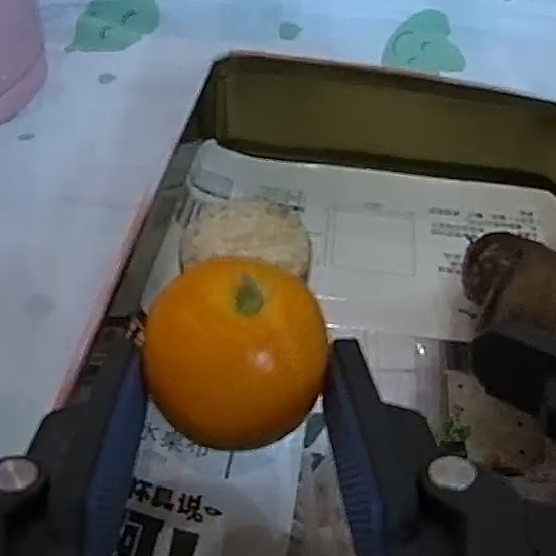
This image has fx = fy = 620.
[request] Edge to edge, how wide is the orange near (236, 338), in millimeters? A rough figure will do.
[reply] 32 millimetres.
[request] Depth to the orange near (236, 338), please. (Unit: millimeters) A rough figure will do.
[reply] 99 millimetres.
